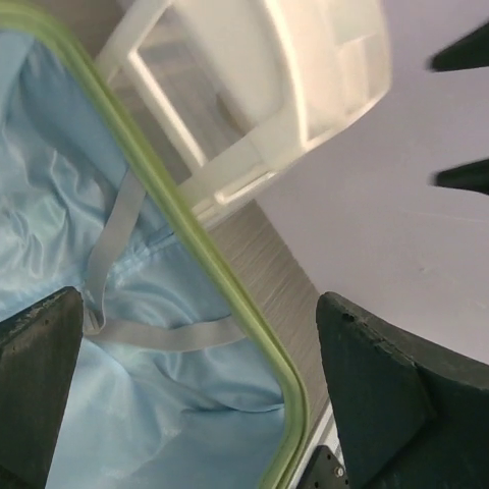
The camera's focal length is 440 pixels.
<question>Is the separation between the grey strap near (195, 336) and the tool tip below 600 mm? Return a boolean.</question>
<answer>True</answer>
